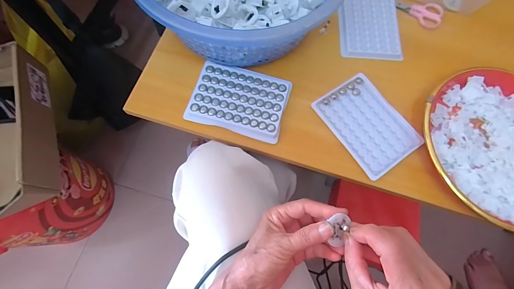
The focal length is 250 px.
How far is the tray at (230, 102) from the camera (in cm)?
34.5
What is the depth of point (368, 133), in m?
0.344
